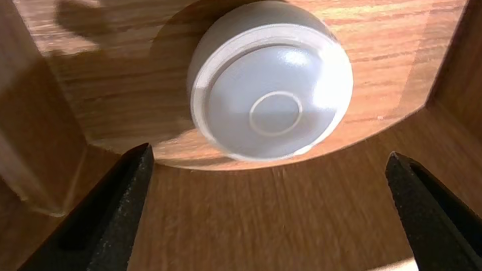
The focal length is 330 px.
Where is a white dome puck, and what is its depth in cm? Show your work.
Location: (270, 84)
Edge pixels: (203, 135), (329, 30)
Span in the image = √((329 - 203)² + (135 - 30)²) = 164 px
Real span ≈ 7.6 cm
Depth = focal length · real span / span in the image = 330 · 7.6 / 164 = 15.3 cm
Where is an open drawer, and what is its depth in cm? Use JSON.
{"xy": [235, 225], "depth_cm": 22.7}
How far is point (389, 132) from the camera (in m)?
0.250
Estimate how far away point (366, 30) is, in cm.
19.5
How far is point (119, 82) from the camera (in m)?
0.200
